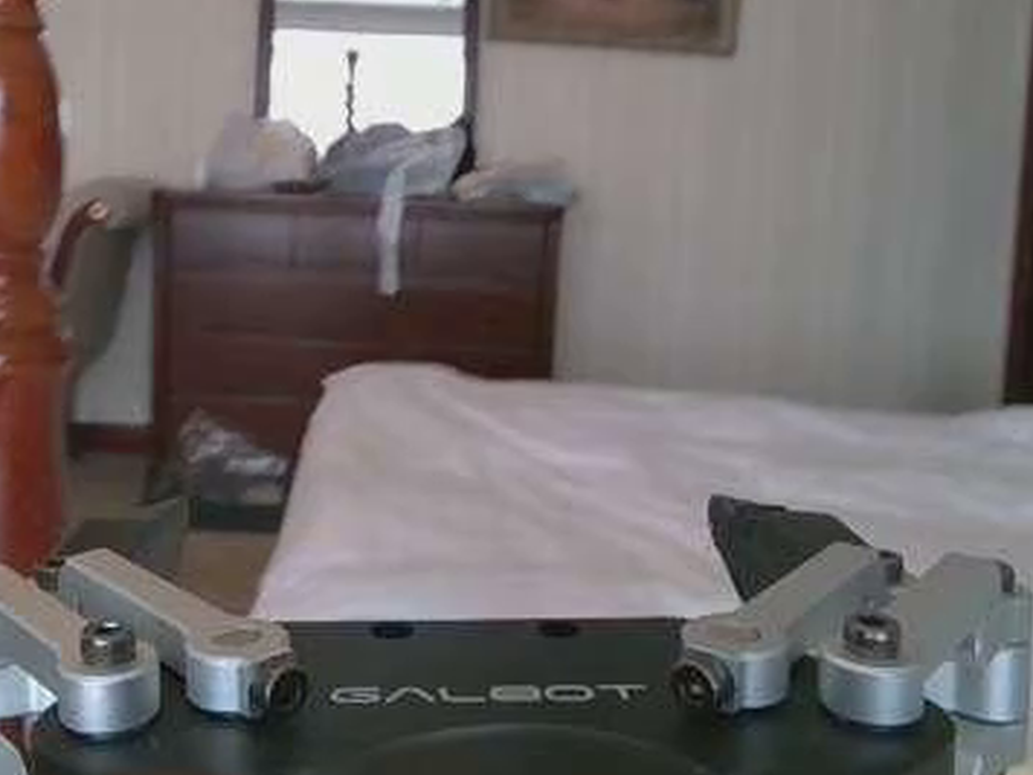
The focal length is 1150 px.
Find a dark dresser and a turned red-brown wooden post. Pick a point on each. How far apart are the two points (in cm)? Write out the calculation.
Dark dresser: pixel (265, 280), depth ≈ 327.3 cm
Turned red-brown wooden post: pixel (1, 361), depth ≈ 69.0 cm
Gap across the image ≈ 12.8 cm
Depth gap = 327.3 - 69.0 = 258.3 cm
Distance = √(gap across the image² + depth gap²) = √(12.8² + 258.3²) = 258.6 cm
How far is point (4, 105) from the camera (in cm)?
67.7
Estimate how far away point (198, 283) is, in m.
3.273
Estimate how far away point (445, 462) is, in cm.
130.9
